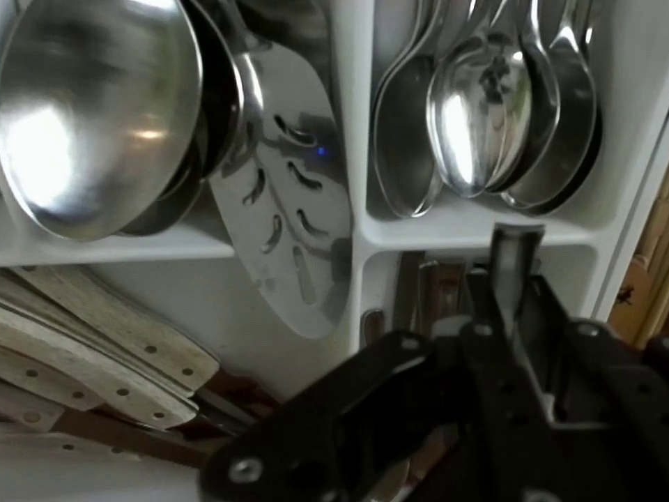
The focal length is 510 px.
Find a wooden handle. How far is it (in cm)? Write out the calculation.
Location: (132, 328)
Endpoints: (105, 336), (127, 301)
Apparent size = √((127 - 105)² + (336 - 301)²) = 41 px
True size ≈ 2.1 cm
Distance = focal length × true size / apparent size = 510 × 2.1 / 41 = 26.1 cm
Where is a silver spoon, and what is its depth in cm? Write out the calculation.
Location: (479, 91)
Endpoints: (427, 111), (530, 89)
Apparent size = √((530 - 427)² + (111 - 89)²) = 105 px
True size ≈ 4.3 cm
Distance = focal length × true size / apparent size = 510 × 4.3 / 105 = 20.9 cm
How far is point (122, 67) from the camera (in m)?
0.156
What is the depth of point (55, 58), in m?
0.151
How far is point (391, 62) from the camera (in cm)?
19.4
